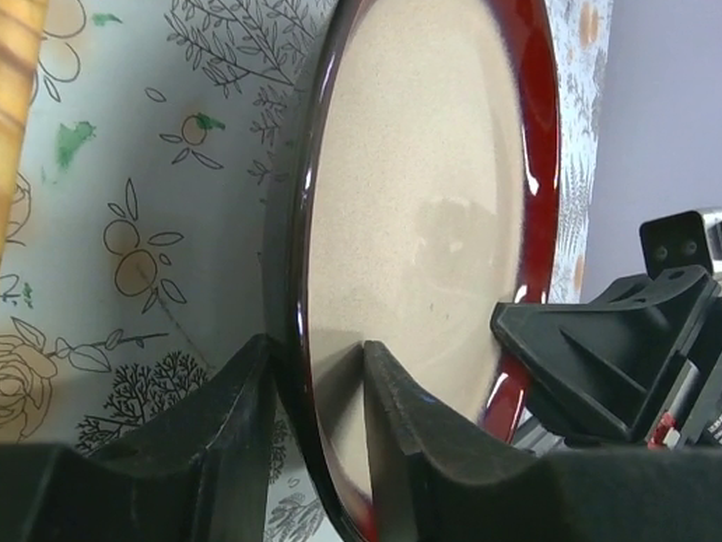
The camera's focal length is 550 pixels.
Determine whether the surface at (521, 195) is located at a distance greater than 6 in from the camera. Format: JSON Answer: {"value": true}
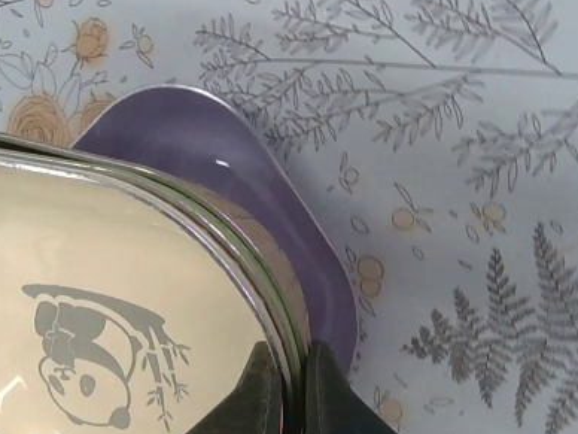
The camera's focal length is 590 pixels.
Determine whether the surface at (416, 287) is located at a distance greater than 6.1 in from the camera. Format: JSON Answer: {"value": true}
